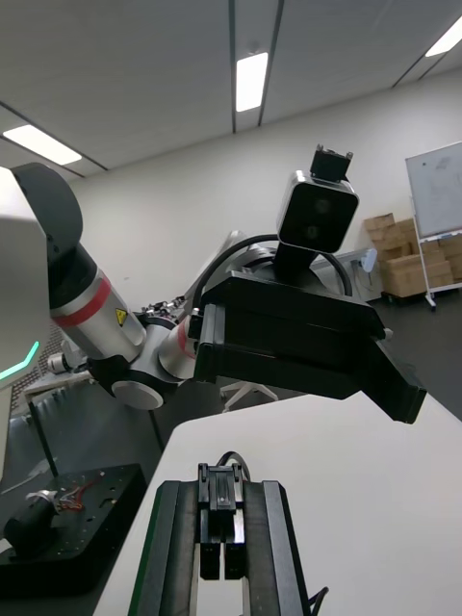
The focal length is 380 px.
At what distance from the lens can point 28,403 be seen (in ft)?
9.323

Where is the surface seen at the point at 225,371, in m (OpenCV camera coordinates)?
(0.000, 0.040, 0.243)

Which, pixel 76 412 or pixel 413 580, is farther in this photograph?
pixel 76 412

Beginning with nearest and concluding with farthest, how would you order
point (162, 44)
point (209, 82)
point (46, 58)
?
point (46, 58), point (162, 44), point (209, 82)

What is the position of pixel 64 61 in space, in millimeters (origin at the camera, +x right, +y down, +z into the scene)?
(-1087, -1679, 2531)

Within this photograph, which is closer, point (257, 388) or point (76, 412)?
point (257, 388)

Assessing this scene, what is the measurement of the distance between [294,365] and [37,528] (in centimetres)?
191.8

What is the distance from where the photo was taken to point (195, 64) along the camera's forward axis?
3012 mm

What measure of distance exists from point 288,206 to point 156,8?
107.68 inches

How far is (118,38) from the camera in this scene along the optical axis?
245.5cm

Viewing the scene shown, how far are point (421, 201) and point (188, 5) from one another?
2.915 meters

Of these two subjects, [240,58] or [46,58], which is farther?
[240,58]

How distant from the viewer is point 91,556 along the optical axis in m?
1.589

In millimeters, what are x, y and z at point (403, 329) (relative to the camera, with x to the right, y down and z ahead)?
(1754, 204, 3713)

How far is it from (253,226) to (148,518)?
14.157 ft

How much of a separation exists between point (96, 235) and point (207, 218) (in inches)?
58.72

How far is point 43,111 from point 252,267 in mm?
3563

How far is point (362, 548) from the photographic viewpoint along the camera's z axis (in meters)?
0.567

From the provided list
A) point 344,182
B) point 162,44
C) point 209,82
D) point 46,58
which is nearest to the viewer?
point 344,182

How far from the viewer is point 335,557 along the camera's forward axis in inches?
22.15

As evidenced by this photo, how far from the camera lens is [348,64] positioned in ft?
12.094

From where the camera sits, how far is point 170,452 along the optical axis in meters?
1.036

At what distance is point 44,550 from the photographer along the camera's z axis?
1.619m
